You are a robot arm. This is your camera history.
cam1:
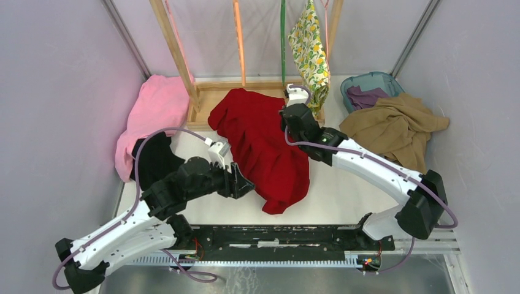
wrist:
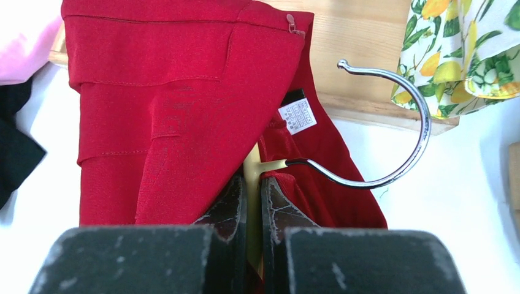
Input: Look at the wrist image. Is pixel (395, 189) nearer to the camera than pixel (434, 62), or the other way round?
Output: pixel (434, 62)
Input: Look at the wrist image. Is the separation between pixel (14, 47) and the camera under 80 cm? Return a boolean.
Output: true
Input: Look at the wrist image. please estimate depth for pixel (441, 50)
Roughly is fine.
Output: around 19 cm
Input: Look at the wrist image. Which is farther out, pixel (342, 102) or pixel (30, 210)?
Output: pixel (30, 210)
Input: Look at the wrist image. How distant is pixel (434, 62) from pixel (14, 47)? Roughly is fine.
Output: around 54 cm
